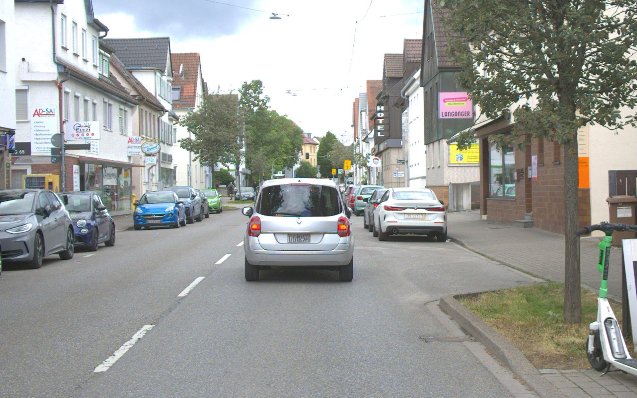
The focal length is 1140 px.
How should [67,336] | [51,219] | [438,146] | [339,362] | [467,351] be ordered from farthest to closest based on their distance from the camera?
[438,146]
[51,219]
[67,336]
[467,351]
[339,362]

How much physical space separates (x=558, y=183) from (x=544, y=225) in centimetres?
227

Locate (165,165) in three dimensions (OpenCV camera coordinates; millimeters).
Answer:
(-8783, -1698, 65972)

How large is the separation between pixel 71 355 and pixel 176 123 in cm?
6558

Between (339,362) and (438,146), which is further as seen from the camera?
(438,146)

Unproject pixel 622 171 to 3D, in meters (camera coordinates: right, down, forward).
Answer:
(7.34, -0.56, 27.26)

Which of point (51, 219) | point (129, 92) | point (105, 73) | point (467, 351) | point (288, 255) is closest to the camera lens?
point (467, 351)

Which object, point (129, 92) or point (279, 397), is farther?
point (129, 92)

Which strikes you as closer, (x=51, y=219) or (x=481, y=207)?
(x=51, y=219)

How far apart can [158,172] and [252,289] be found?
5013 centimetres

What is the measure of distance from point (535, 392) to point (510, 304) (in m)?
5.74

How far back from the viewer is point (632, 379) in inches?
343

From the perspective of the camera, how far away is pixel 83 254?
24964 millimetres

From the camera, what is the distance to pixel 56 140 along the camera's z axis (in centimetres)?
4302

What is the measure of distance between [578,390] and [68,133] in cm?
3659

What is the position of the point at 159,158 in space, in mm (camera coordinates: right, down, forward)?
(-8764, -2025, 63443)

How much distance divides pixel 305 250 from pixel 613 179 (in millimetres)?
13194

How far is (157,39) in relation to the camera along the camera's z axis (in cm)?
7475

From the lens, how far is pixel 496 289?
1671cm

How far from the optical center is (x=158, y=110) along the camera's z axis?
66.5 m

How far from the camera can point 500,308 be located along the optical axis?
45.3 ft

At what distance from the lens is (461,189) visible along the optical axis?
51.5 meters

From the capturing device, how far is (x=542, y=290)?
15.6 metres
